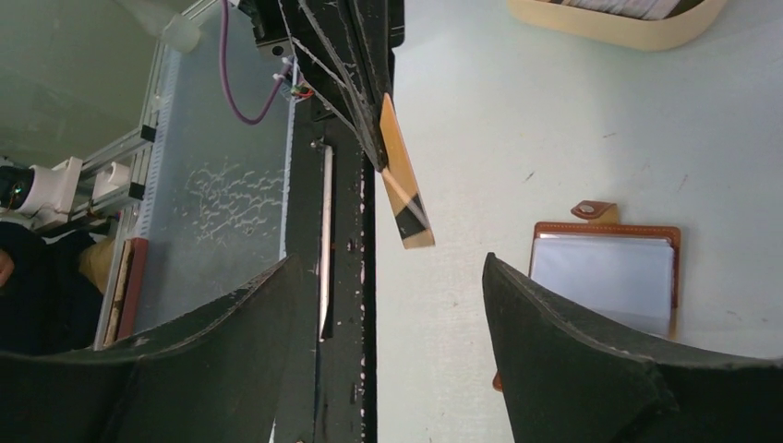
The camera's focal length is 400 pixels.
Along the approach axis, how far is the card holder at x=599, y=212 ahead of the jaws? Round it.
11 centimetres
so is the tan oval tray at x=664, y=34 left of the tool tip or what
no
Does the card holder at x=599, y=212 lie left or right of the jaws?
right
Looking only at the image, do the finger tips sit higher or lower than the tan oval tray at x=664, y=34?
lower
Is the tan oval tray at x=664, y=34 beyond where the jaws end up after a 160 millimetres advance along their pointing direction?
yes
